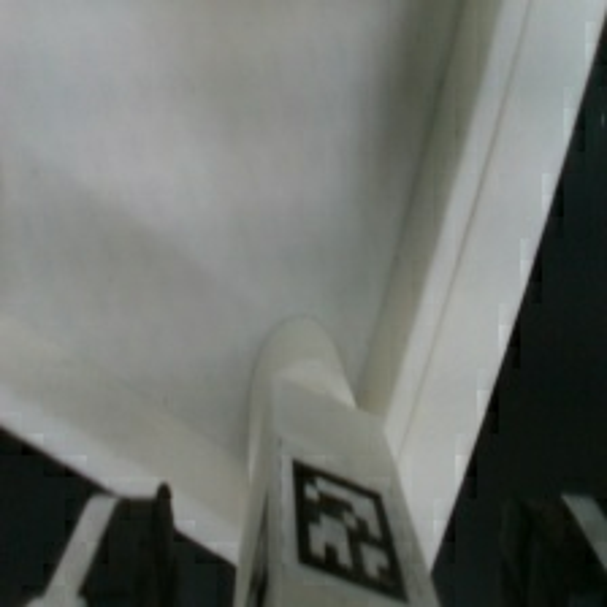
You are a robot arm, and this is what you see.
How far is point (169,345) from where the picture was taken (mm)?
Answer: About 140 millimetres
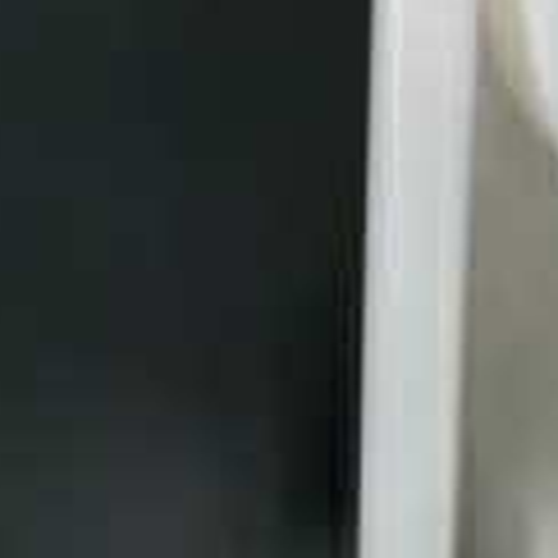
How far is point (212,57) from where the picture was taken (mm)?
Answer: About 89 millimetres
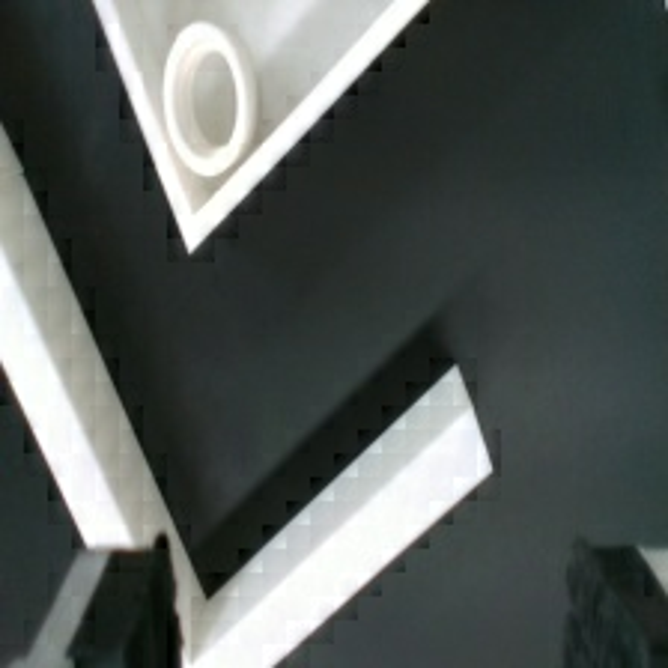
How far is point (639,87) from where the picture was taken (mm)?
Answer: About 211 millimetres
